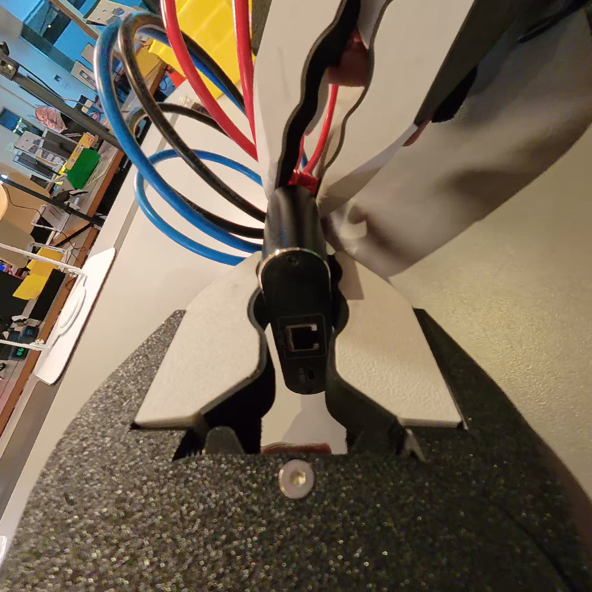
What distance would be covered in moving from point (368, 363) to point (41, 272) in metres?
2.092

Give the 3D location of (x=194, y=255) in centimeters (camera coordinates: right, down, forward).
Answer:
(-10.8, -4.5, 31.1)

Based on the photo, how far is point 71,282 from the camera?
146.5 centimetres

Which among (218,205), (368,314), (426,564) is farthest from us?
(218,205)

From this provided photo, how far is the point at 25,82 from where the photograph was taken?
58.6 cm

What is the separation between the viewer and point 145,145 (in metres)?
0.674

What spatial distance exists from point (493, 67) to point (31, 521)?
256 millimetres

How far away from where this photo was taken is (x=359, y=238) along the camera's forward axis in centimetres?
17.8

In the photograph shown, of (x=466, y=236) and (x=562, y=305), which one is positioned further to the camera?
(x=466, y=236)

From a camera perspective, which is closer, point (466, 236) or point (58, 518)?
point (58, 518)

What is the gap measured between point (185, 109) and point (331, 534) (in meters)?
0.223

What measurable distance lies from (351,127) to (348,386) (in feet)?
0.317

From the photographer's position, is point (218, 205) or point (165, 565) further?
point (218, 205)

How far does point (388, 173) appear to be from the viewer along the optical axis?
18.1 centimetres

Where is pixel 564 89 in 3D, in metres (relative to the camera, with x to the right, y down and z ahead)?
(0.127, -0.098, 0.130)

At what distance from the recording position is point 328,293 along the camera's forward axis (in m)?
0.092

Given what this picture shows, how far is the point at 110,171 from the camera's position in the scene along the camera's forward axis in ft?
5.322

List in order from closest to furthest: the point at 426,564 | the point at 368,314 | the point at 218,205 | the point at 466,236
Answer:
the point at 426,564 < the point at 368,314 < the point at 466,236 < the point at 218,205

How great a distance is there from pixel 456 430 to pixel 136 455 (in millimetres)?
64

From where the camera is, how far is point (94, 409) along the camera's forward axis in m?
0.067

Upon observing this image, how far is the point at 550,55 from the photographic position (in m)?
0.140

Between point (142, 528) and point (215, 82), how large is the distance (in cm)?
18.9

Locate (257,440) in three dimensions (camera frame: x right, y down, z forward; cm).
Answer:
(-2.1, 8.1, 17.1)
